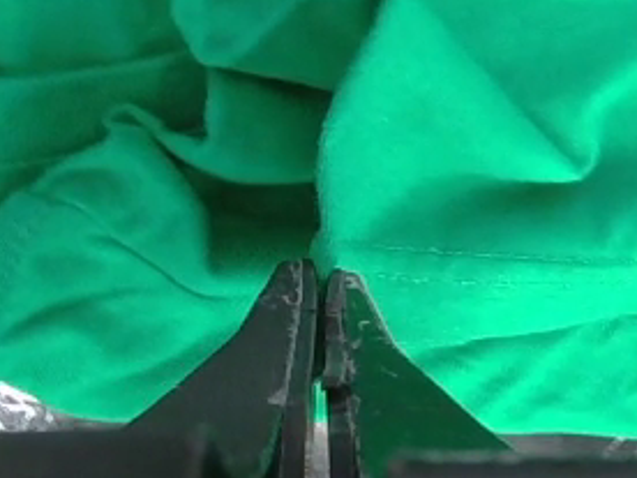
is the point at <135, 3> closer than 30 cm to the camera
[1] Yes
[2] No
[1]
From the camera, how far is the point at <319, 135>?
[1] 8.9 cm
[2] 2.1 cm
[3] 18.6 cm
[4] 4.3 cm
[3]
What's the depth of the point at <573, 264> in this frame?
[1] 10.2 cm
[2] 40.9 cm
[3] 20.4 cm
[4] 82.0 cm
[3]
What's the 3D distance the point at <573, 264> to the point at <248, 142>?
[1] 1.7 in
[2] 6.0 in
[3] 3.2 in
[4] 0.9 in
[3]
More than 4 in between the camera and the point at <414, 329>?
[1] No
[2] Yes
[2]
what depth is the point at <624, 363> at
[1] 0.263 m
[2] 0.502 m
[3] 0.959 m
[1]
